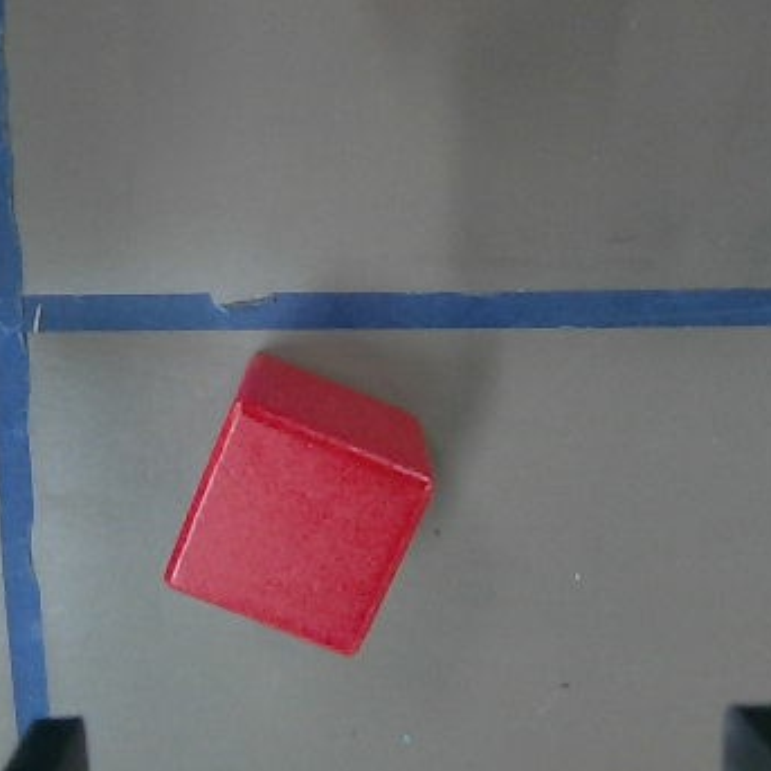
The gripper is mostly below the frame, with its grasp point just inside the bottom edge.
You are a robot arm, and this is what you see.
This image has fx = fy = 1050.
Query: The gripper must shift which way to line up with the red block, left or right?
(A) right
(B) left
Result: (B)
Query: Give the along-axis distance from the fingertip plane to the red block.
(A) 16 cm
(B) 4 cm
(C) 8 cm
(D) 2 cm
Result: (C)
